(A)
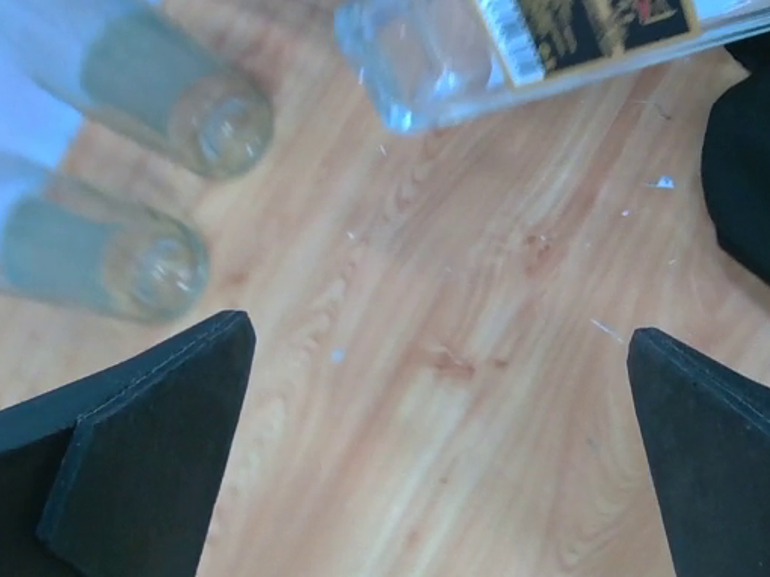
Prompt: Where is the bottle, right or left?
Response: left

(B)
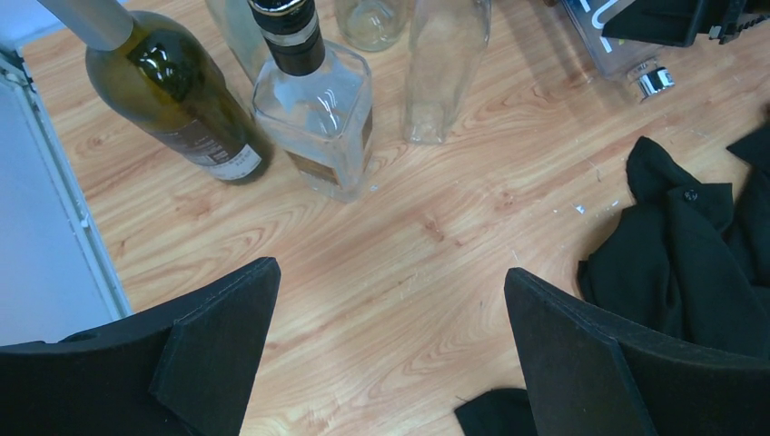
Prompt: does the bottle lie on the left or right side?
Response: left

